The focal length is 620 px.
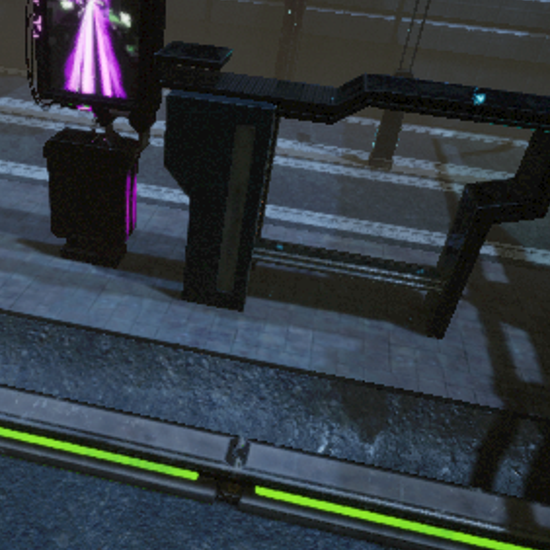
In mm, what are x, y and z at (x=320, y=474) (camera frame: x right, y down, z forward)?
(591, 2713, 8336)

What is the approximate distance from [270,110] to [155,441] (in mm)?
4949

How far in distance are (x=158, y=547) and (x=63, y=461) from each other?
74.9 inches

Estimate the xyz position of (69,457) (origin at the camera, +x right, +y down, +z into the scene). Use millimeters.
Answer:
(-2965, 2626, 8426)

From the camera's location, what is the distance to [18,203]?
13.3m

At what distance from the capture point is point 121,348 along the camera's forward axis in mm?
9805

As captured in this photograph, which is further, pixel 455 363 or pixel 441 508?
pixel 455 363

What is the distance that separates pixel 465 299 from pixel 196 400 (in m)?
5.74

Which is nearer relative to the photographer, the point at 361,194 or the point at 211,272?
the point at 211,272

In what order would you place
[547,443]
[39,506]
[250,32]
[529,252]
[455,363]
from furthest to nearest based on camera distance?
[250,32], [529,252], [455,363], [547,443], [39,506]

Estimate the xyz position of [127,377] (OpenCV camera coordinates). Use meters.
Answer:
(-2.39, 1.66, 9.73)

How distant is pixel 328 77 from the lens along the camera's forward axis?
22214mm

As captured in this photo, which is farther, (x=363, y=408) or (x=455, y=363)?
(x=455, y=363)

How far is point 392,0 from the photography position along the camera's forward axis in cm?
2084

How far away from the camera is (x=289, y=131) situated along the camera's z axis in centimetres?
2025

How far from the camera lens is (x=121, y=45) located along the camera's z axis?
984cm

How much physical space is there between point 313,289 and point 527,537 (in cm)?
549

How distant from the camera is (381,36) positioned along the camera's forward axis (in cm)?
2133

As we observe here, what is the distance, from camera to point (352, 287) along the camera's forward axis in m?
12.2

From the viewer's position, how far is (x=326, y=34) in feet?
70.3

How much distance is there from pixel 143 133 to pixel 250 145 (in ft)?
6.64

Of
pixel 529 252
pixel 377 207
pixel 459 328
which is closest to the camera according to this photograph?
pixel 459 328

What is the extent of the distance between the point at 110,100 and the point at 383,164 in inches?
385
